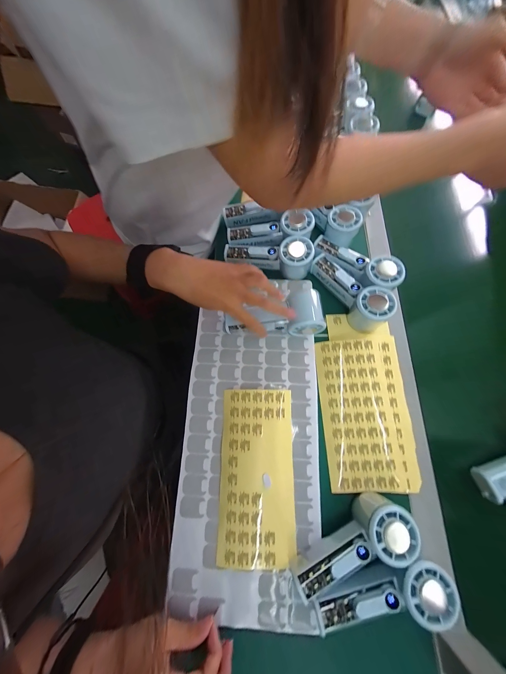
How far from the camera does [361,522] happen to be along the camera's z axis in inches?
11.25

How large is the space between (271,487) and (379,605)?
0.508 ft

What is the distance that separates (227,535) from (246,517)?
3.4 cm

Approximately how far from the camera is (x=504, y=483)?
299 mm

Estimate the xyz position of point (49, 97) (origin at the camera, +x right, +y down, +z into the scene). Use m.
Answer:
(-1.007, -1.185, 1.106)

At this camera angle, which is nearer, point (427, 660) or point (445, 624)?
point (445, 624)

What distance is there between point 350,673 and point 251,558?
0.966 feet

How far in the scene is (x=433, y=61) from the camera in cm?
29.0

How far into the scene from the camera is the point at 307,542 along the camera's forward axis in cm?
29.3

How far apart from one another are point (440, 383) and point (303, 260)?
71.3 centimetres

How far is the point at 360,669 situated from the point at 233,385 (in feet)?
1.566

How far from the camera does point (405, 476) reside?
317 mm

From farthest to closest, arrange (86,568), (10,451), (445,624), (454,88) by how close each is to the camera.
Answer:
(86,568)
(454,88)
(445,624)
(10,451)

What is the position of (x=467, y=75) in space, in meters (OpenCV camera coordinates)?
(0.280, -0.342, 0.293)

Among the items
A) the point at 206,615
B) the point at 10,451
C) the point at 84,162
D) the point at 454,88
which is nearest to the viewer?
the point at 10,451

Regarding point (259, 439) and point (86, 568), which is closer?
point (259, 439)

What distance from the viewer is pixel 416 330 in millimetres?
849

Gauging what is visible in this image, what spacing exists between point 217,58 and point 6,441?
0.283 metres

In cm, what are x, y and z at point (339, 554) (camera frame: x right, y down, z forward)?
(10.1, 25.5, 26.2)

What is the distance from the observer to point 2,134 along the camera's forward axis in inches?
50.81

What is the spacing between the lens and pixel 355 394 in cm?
34.6

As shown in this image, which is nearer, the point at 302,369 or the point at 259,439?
the point at 259,439

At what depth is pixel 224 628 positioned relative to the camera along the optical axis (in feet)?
0.883
